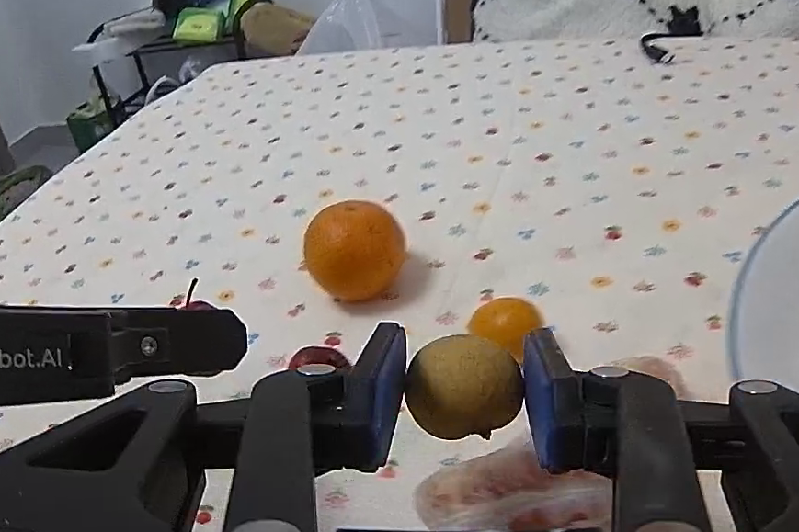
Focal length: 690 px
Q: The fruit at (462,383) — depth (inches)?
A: 4.8 inches
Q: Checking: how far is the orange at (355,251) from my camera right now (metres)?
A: 0.259 metres
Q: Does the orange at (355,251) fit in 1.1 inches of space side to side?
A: no
